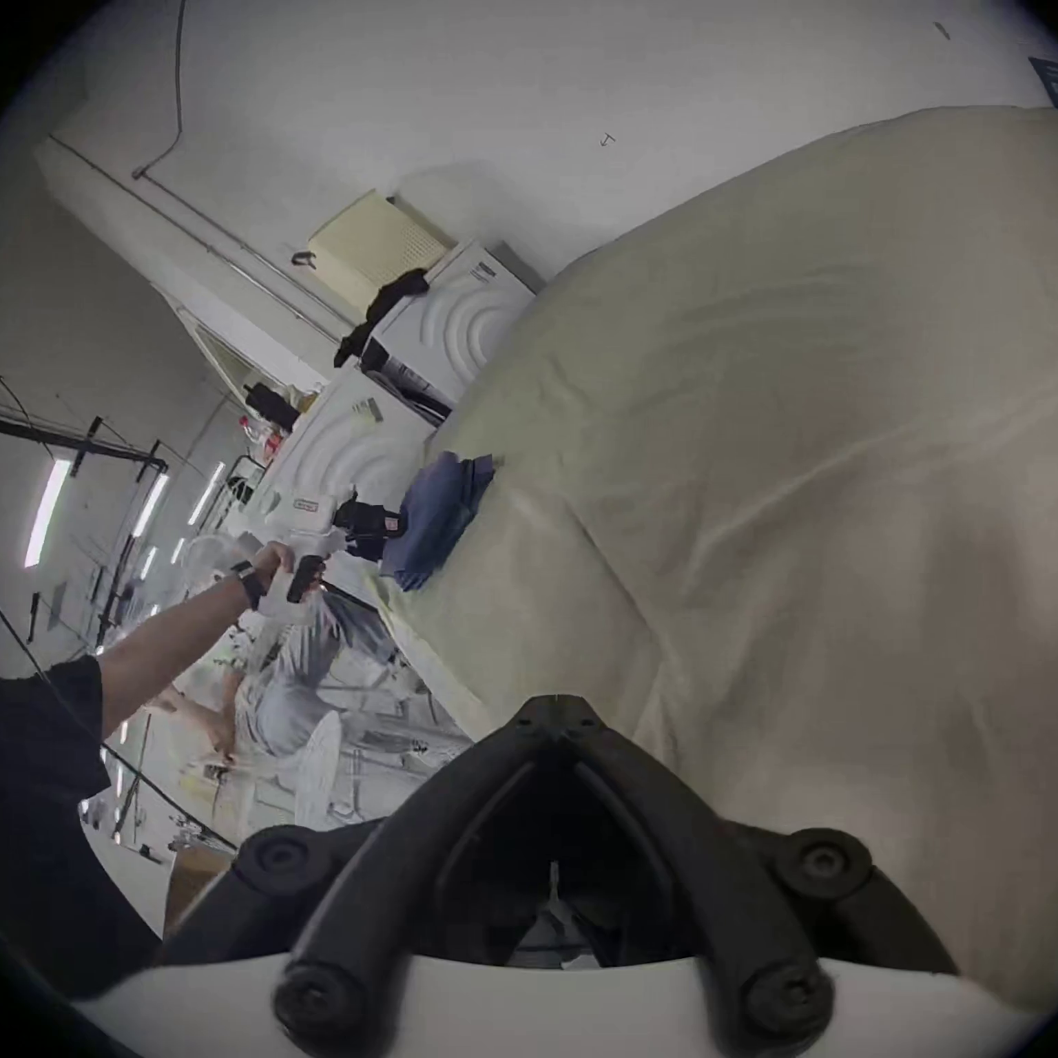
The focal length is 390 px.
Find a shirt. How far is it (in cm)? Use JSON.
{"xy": [445, 500], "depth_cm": 45.1}
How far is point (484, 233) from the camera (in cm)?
122.2
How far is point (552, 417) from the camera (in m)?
0.45
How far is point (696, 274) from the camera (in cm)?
39.4
